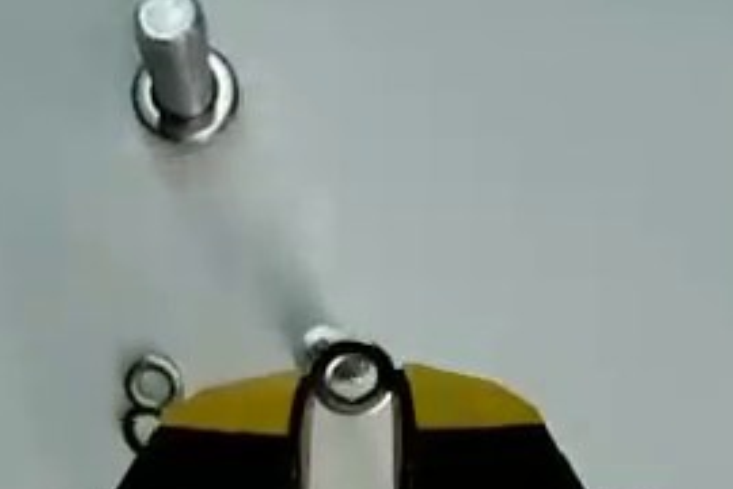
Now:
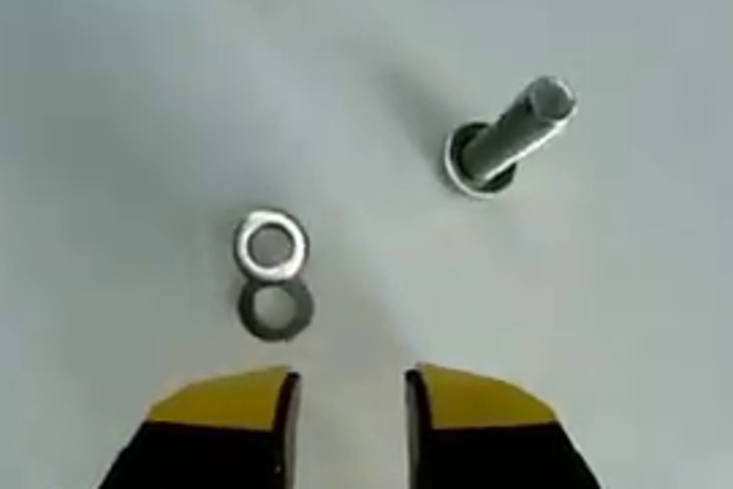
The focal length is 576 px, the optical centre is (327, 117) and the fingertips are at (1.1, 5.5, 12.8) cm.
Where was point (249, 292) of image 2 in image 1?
[132, 415]
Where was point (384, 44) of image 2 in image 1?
[279, 251]
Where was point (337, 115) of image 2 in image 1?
[227, 298]
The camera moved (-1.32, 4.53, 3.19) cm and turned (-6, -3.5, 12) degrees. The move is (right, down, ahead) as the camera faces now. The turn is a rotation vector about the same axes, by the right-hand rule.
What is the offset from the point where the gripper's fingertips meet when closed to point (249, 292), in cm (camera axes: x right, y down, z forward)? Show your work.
In image 1: (132, 415)
Lens distortion: too large to triangulate
Depth ~ 14.2 cm
Right of the camera ~ -2.0 cm
Down from the camera ~ 4.5 cm
Offset = (right, down, depth) - fingertips = (-2.0, 4.5, 14.2) - (1.1, 5.5, 12.8) = (-3.1, -1.0, 1.4) cm
Would the fingertips close on that exact spot? maybe
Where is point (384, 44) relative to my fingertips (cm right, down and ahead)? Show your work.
In image 1: (279, 251)
Lens distortion: small
With the camera's turn undone = (279, 251) rotated by (6, 3.5, -12) degrees = (337, 192)
Disparity in y = 192 - 44 = 148 px
Pixels from centre = 192 - 117 = 75 px
Depth = (focal length * move down - pixels from centre * move ahead) / disparity = (576 * 4.53 - 75 * 3.19) / 148 = (2609.28 - 239.25) / 148 = 2370.03 / 148 = 16.0 cm
Right of the camera = (x - centre x) * depth / focal length = (384 - 327) * 16.0 / 576 = 1.6 cm
Down from the camera = (y - centre y) * depth / focal length = (44 - 117) * 16.0 / 576 = -2.0 cm
Offset = (right, down, depth) - fingertips = (1.6, -2.0, 16.0) - (1.1, 5.5, 12.8) = (0.5, -7.5, 3.2) cm
Would the fingertips close on that exact spot? no
